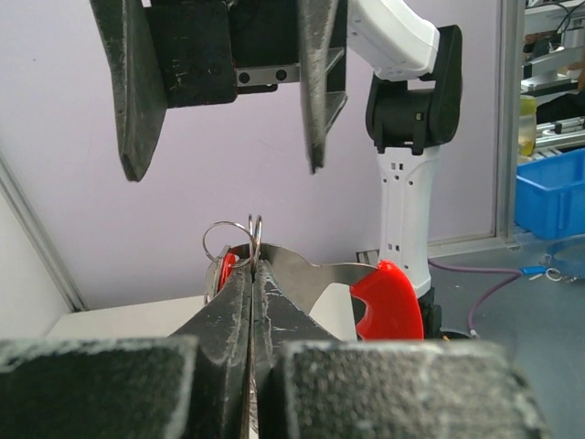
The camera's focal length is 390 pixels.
Query: In terms of depth, which comes first from the camera: the spot at pixel x=120, y=76 or the spot at pixel x=243, y=80?
Result: the spot at pixel x=120, y=76
Query: Judge whether the spot at pixel x=111, y=253 lies more than 570 mm away from the camera.
Result: Yes
Query: The spot at pixel x=281, y=187 — depth?
Result: 836 mm from the camera.
